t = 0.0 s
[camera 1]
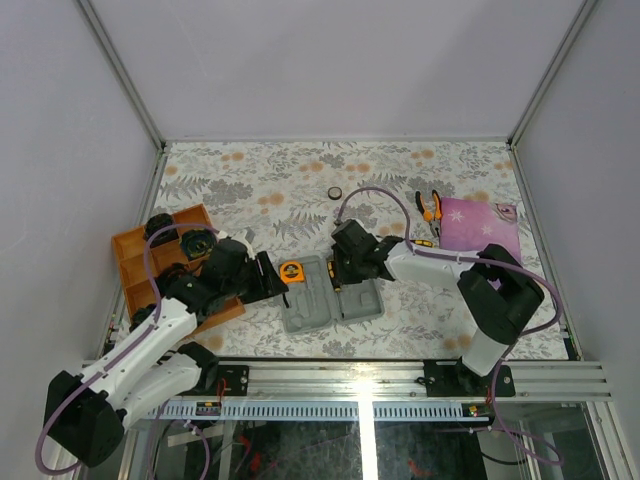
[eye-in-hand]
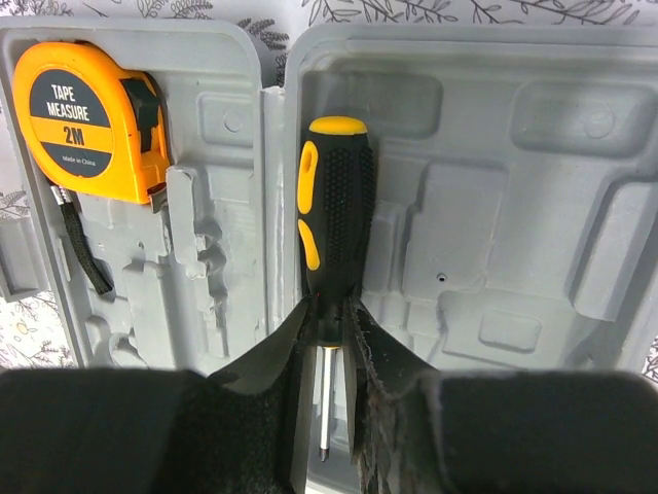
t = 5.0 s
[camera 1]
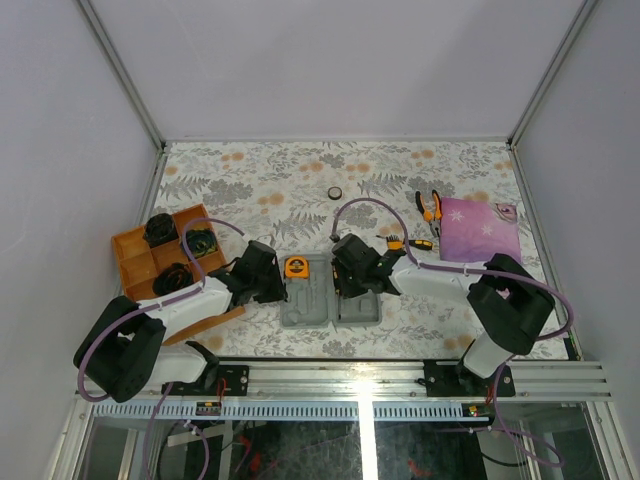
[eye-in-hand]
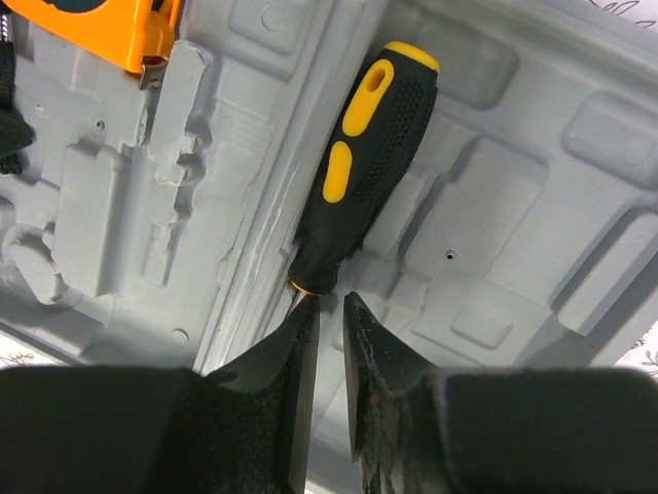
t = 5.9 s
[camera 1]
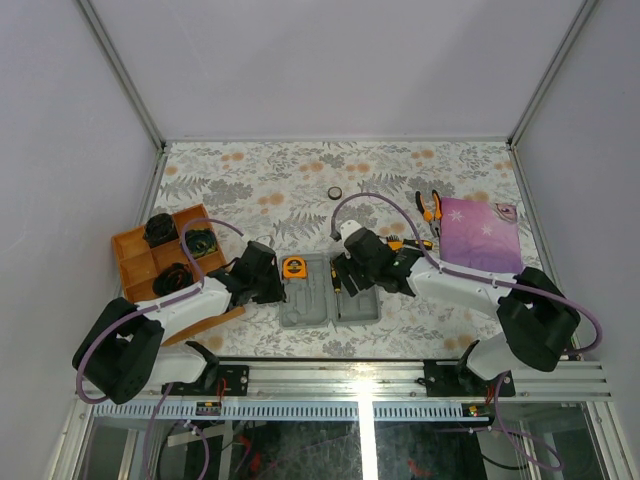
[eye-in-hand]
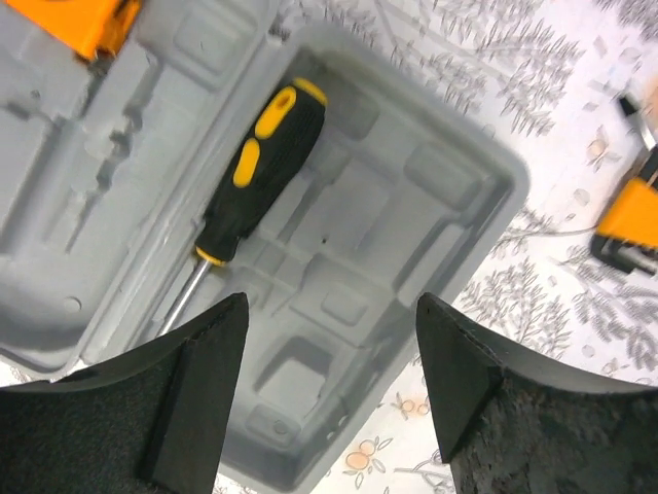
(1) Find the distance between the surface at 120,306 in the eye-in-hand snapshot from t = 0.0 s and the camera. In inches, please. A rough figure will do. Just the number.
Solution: 8
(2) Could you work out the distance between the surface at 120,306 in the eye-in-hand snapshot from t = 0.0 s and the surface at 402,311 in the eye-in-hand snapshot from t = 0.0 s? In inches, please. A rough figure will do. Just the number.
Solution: 6
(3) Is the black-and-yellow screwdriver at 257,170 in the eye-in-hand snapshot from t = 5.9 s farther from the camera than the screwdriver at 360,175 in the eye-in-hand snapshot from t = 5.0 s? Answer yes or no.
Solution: Yes
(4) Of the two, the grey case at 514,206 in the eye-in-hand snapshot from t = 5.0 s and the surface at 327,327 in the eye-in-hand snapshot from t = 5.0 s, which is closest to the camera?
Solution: grey case at 514,206 in the eye-in-hand snapshot from t = 5.0 s
